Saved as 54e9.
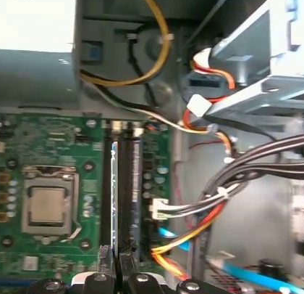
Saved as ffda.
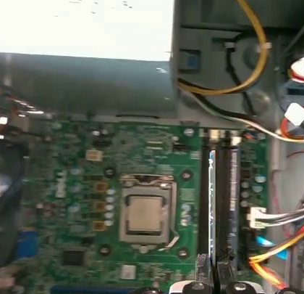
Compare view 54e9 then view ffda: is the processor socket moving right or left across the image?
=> right
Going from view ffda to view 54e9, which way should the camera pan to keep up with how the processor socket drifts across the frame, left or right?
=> left
